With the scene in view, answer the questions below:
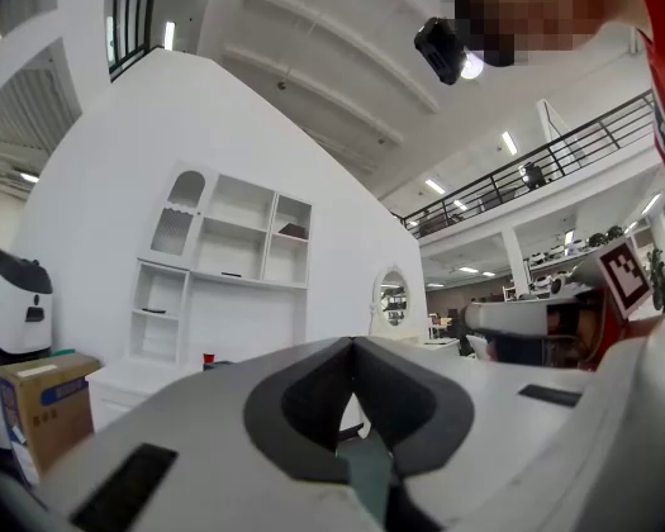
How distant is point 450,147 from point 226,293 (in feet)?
18.751

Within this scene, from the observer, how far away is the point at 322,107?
394.5 cm

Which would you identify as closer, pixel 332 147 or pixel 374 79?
pixel 374 79

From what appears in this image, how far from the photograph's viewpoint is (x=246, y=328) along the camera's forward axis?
114.4cm

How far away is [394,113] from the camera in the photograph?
4.092 meters

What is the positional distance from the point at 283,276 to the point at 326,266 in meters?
0.364

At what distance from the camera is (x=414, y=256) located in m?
2.246

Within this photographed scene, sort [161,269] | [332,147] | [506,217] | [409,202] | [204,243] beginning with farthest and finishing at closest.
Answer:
[409,202] > [332,147] > [506,217] > [204,243] > [161,269]

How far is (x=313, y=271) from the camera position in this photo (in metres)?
1.461

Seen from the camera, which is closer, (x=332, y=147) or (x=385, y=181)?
(x=332, y=147)

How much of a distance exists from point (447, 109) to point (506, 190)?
2.751 m

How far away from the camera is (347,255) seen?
1676mm

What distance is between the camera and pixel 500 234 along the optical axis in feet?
8.953

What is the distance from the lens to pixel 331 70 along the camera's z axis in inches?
122.72

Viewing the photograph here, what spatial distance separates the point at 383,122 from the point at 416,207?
3.304 m

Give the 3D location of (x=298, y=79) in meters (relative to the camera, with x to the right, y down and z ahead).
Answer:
(-0.825, -4.273, 3.180)

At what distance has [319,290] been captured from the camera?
4.766ft

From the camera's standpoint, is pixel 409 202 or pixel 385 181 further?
pixel 409 202

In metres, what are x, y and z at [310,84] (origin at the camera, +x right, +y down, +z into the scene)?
(-0.537, -4.240, 3.325)

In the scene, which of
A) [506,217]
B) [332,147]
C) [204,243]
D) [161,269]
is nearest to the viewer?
[161,269]

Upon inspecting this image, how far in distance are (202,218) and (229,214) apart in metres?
0.324

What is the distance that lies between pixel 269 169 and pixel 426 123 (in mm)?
5294

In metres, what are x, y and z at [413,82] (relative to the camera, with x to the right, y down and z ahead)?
(1.944, -4.331, 3.146)
